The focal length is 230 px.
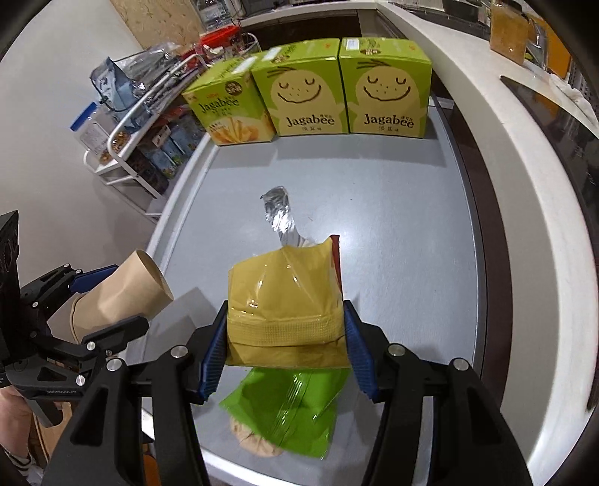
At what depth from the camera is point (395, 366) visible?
2.61 inches

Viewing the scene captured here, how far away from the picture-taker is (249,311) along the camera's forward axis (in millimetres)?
92

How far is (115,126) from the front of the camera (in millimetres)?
404

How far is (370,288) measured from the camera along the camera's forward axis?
19.0 centimetres

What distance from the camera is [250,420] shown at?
0.448 feet

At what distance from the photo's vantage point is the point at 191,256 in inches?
10.29

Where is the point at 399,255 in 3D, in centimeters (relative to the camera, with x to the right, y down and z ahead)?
(10.1, 0.4, 19.4)

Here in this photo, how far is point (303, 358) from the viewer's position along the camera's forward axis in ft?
0.306

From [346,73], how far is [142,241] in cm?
79.1

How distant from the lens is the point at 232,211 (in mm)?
271

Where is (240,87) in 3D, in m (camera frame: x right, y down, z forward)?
(-0.057, -0.197, 0.222)

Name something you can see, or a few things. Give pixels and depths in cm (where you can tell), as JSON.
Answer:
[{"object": "green snack bag", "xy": [288, 411], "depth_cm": 13.5}, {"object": "yellow snack bag", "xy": [285, 303], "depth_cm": 9.1}, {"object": "white counter", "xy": [524, 187]}, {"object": "grey table", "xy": [412, 224], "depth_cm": 20.1}]

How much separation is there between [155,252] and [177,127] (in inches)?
23.59

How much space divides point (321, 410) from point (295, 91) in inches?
12.52

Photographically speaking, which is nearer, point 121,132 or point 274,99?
point 274,99

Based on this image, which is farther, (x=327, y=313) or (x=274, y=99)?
(x=274, y=99)

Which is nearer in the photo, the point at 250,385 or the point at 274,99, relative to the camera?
the point at 250,385

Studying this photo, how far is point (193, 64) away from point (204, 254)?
77.6 centimetres
